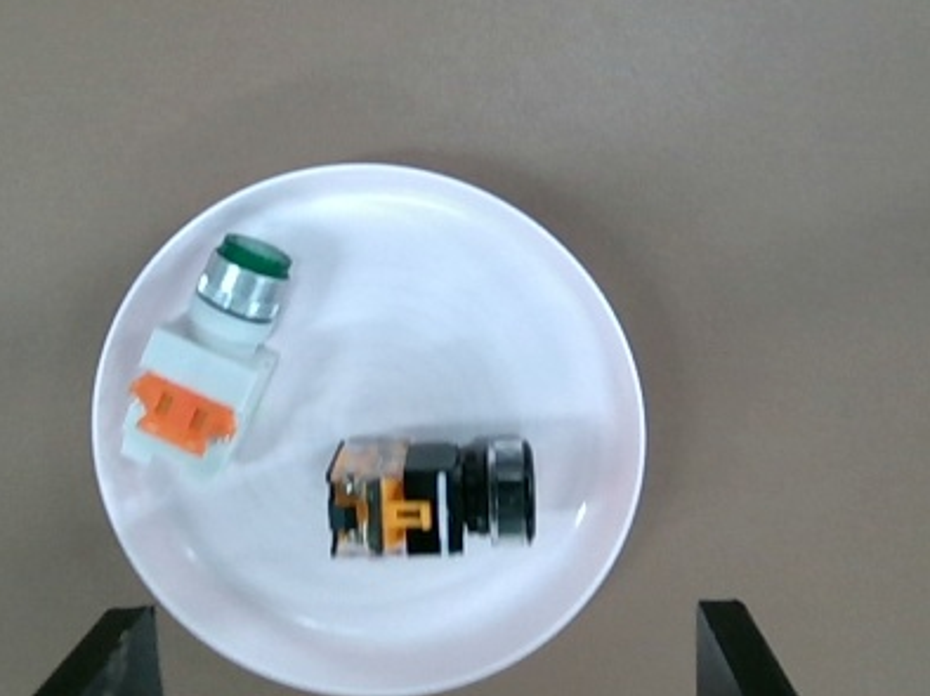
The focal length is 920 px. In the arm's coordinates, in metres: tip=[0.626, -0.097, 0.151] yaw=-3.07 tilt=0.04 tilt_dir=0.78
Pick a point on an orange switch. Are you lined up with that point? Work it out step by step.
Orange switch: at (428, 498)
Where the gripper would land: (465, 394)
Gap right in the picture ~ -0.010 m
Gap up in the picture ~ -0.025 m
Picture right, in the arm's axes = (cos(yaw), sin(yaw)) = (cos(-3.07), sin(-3.07)) = (-0.997, -0.072)
Picture up, in the arm's axes = (-sin(yaw), cos(yaw)) = (0.072, -0.997)
Move = gap right * picture right + gap up * picture up = -0.010 * (-0.997, -0.072) + (-0.025) * (0.072, -0.997) = (0.008, 0.026) m
Goal = tip + move = (0.626, -0.097) + (0.008, 0.026) = (0.634, -0.071) m
Distance to move = sqrt(0.008**2 + 0.026**2) = 0.027 m
Lined up (within 0.02 m)? 0.027 >= 0.02, so no
